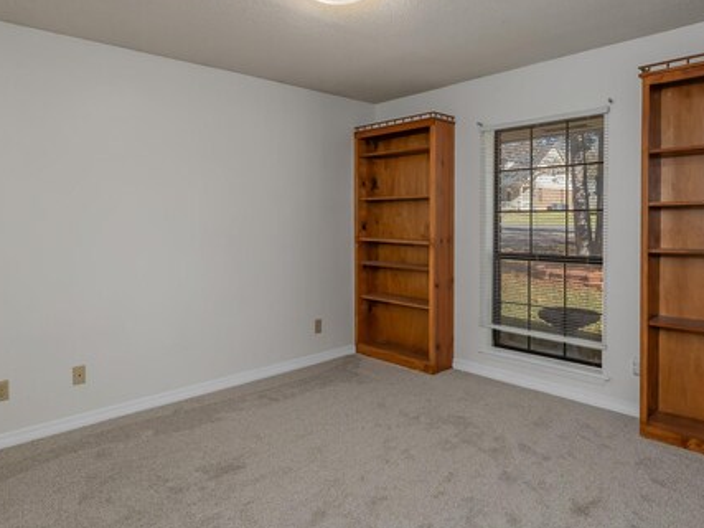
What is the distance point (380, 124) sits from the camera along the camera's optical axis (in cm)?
447

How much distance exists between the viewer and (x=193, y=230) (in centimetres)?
373

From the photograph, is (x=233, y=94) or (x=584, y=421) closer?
(x=584, y=421)

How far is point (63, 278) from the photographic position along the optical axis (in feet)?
10.3

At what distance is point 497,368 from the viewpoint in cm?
415

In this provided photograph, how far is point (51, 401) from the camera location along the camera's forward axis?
3.15 m

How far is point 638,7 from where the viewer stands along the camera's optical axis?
8.81 ft

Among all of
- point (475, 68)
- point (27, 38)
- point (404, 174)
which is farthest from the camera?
point (404, 174)

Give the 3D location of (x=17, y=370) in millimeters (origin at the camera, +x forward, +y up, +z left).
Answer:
(3008, -620, 1972)

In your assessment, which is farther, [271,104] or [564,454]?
[271,104]

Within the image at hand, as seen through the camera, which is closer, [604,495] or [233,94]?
[604,495]

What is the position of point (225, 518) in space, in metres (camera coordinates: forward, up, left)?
(2.27, -1.10, 0.55)

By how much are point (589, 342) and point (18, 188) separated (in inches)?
150

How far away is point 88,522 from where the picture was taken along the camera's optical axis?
2.25 meters

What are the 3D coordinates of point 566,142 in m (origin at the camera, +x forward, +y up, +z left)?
(3.65, 0.89, -1.56)

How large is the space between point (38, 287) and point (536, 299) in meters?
3.42

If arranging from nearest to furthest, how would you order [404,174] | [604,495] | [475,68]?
[604,495]
[475,68]
[404,174]

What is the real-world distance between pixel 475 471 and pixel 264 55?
2.91 m

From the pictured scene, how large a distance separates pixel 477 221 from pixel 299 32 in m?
2.10

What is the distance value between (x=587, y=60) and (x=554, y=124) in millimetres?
479

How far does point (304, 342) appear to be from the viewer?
453 cm

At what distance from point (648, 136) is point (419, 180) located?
1995 millimetres

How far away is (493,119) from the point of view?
13.1 ft
